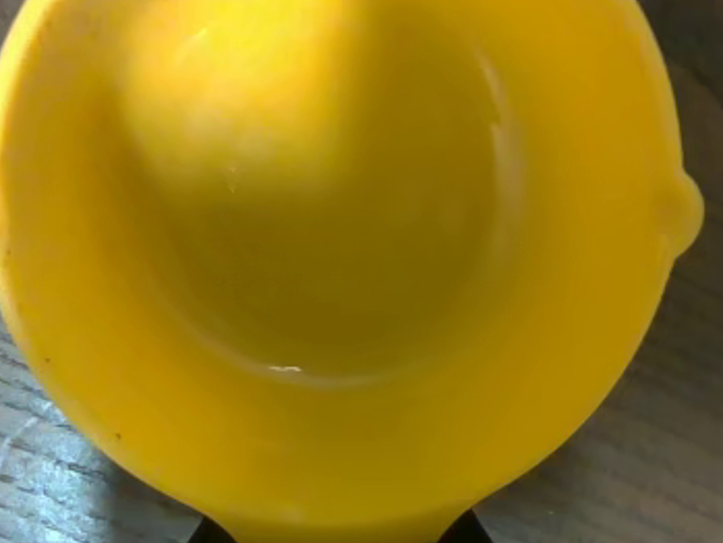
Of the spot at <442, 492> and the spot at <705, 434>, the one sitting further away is the spot at <705, 434>.
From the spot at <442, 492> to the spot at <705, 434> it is 50 mm.
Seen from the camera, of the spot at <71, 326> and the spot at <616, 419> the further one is the spot at <616, 419>.
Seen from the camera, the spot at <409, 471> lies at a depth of 77 mm.
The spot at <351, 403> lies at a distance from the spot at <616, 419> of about 42 mm.
